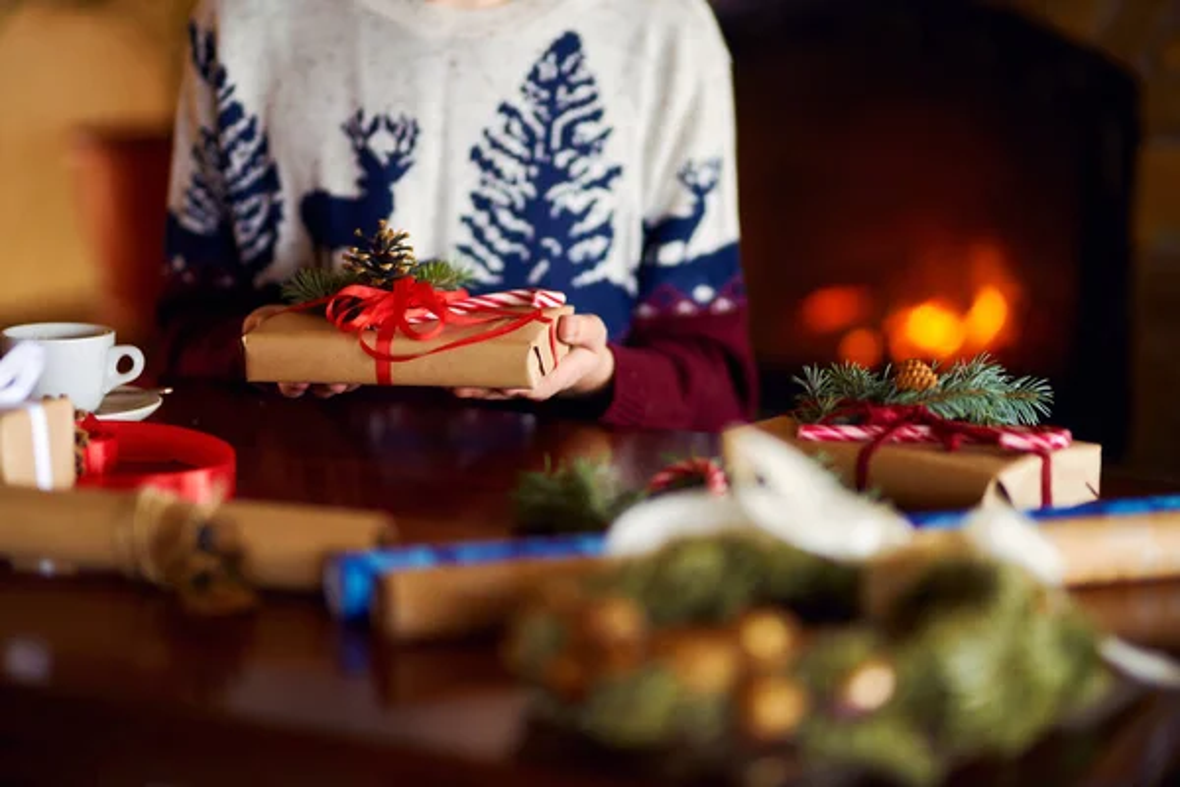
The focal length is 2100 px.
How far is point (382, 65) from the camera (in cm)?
208.1
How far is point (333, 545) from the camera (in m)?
1.201
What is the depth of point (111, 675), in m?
1.118
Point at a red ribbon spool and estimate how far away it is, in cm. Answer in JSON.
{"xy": [164, 461], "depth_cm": 146.0}
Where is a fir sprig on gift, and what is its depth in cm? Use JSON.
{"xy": [943, 398], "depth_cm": 145.7}
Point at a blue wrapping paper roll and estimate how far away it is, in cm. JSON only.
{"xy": [421, 557], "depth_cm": 116.7}
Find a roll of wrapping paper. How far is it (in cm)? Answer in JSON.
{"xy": [463, 597], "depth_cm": 115.0}
